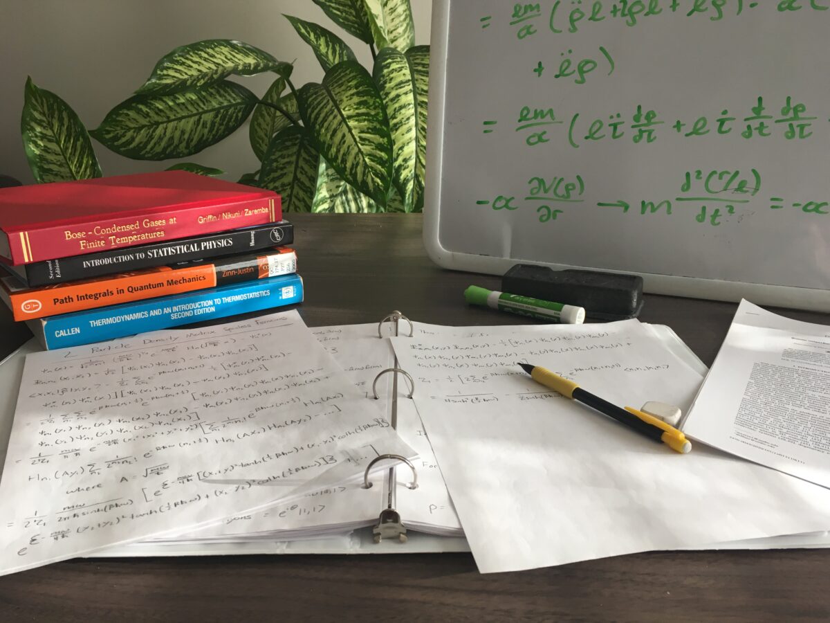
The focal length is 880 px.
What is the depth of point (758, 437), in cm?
63.3
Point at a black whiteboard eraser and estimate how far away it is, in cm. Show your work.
Pixel: (579, 289)
Endpoints: (501, 277), (642, 300)
Size in pixels = sqrt((642 - 501)^2 + (300 - 277)^2) = 143 px
Real size ≈ 14.2 cm
Distance from the camera = focal length * real size / size in pixels = 880 * 14.2 / 143 = 87.4 cm
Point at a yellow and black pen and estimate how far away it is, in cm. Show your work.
Pixel: (611, 410)
Endpoints: (520, 365), (689, 446)
Size in pixels = sqrt((689 - 520)^2 + (446 - 365)^2) = 187 px
Real size ≈ 13.8 cm
Distance from the camera = focal length * real size / size in pixels = 880 * 13.8 / 187 = 64.9 cm
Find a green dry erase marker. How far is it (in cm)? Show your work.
Pixel: (526, 306)
Endpoints: (464, 293), (584, 318)
Size in pixels = sqrt((584 - 464)^2 + (318 - 293)^2) = 123 px
Real size ≈ 12.0 cm
Distance from the camera = focal length * real size / size in pixels = 880 * 12.0 / 123 = 85.9 cm
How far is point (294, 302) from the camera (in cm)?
88.0
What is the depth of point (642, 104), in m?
0.869
